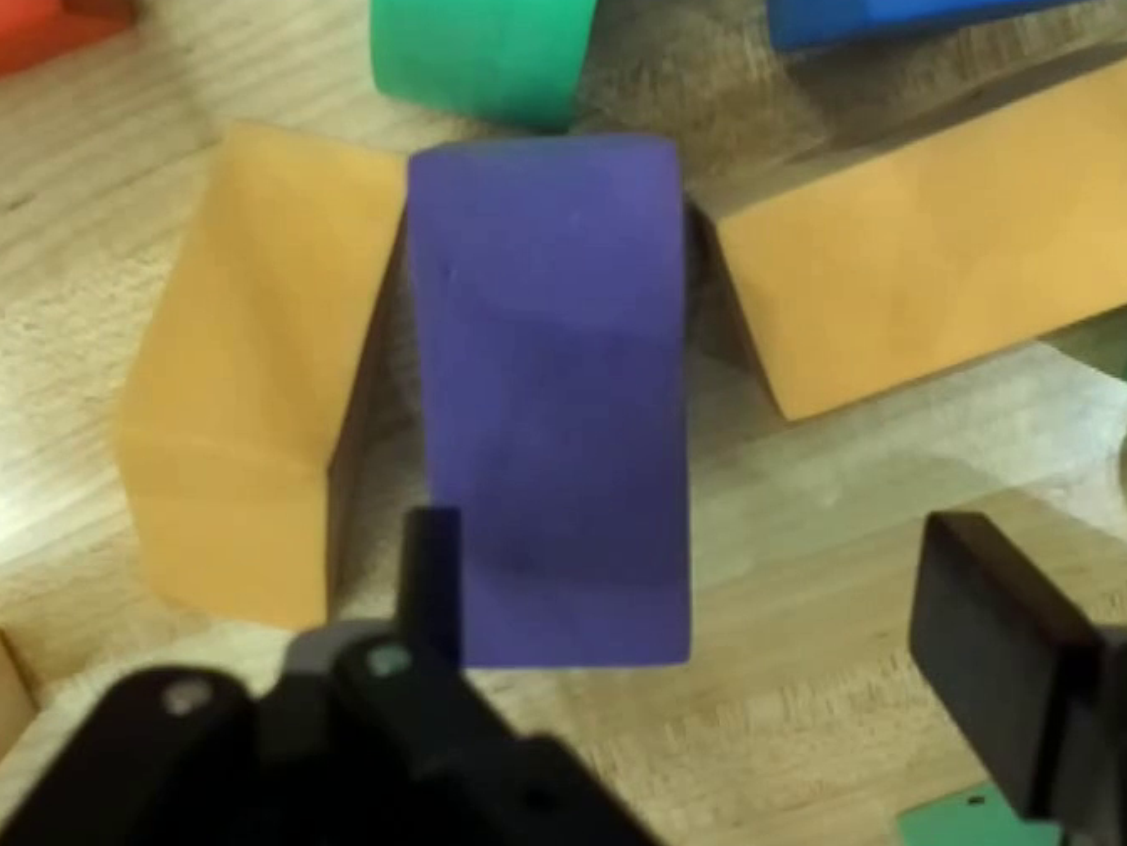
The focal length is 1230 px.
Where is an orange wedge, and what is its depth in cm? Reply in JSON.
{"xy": [257, 378], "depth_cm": 21.6}
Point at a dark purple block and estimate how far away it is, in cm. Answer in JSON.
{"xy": [559, 412], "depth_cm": 18.3}
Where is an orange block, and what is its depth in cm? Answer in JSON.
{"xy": [980, 235], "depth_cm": 20.1}
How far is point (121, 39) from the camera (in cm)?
24.2
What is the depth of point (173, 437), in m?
0.212
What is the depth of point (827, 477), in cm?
25.2
